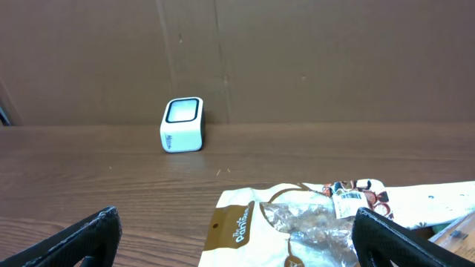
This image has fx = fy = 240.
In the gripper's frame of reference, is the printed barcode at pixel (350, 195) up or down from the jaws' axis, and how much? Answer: 129 mm down
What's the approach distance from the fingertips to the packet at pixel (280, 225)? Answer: 150 mm
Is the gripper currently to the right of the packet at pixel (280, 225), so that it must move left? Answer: no
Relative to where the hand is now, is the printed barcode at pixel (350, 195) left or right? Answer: right
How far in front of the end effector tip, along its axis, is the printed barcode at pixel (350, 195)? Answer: 175 mm
